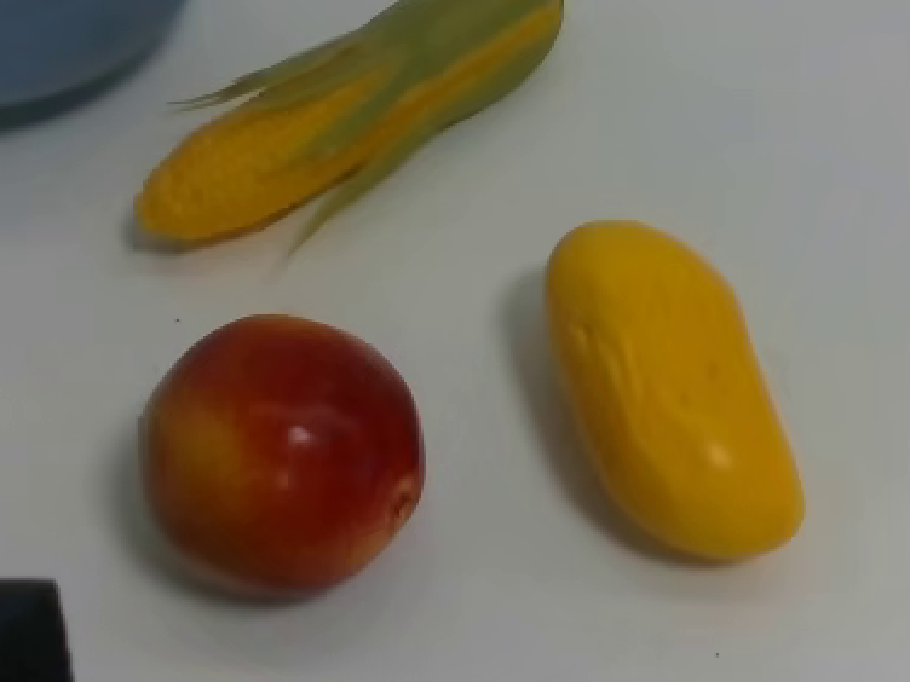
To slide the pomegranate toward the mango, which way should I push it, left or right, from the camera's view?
Right
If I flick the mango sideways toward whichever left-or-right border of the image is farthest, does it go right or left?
Left
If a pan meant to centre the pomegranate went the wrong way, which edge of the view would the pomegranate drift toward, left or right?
Left
